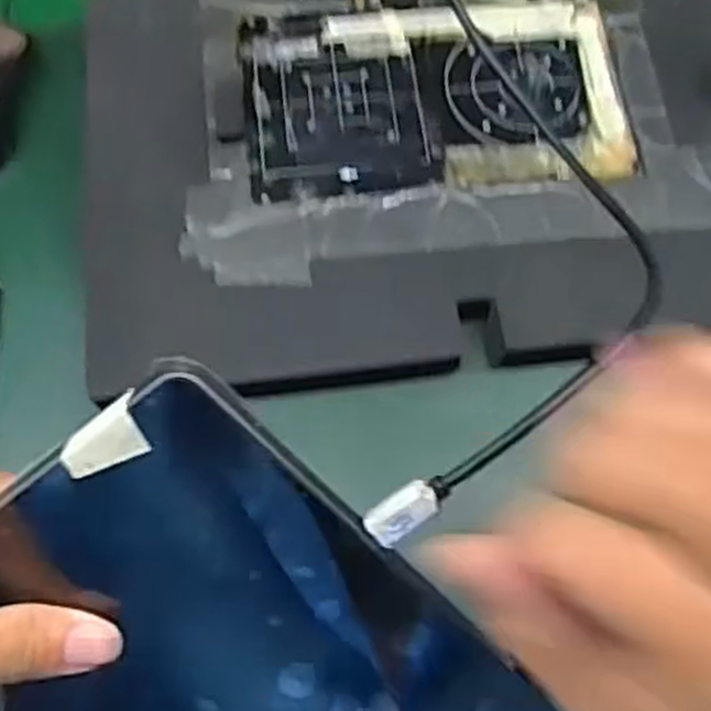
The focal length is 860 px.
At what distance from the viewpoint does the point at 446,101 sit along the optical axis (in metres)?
0.470

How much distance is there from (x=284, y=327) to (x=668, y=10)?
0.965ft

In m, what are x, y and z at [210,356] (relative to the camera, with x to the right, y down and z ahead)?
(-0.072, -0.001, 0.426)

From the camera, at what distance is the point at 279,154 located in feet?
1.506

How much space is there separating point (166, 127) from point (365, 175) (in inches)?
4.46

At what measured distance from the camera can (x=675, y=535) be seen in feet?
0.656

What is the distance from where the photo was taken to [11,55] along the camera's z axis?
489 mm

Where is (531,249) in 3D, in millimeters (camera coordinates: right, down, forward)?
(90, -55, 438)

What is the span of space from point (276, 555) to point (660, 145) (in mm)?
297

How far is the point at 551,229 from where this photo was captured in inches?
17.34

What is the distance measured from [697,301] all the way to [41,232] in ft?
1.173

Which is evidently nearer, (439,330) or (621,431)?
(621,431)

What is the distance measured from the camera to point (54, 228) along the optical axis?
0.486 metres

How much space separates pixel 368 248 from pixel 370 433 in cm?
9.4

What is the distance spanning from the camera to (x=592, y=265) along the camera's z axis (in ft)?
1.409

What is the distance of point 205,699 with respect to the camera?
42.9 cm

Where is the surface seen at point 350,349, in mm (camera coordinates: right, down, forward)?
(-3, -4, 436)

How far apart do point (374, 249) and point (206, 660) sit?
22.0cm

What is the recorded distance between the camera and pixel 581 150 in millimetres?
464
